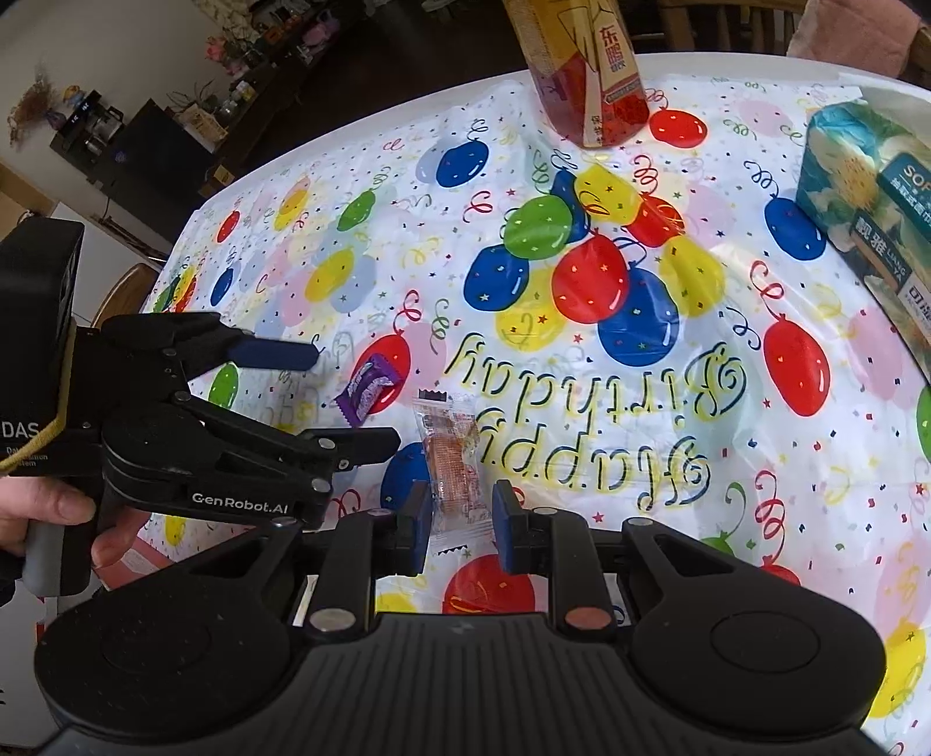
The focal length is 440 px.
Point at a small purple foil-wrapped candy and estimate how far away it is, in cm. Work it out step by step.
Position in the image: (376, 376)
Endpoints: (343, 414), (389, 363)
Size in pixels = sqrt((389 - 343)^2 + (414 - 363)^2) = 69 px
Physical size: about 4.2 cm
Distance = focal length * physical size / size in pixels = 440 * 4.2 / 69 = 26.8 cm
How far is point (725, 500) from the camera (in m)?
0.153
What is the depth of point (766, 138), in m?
0.199
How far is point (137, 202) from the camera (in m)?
1.693
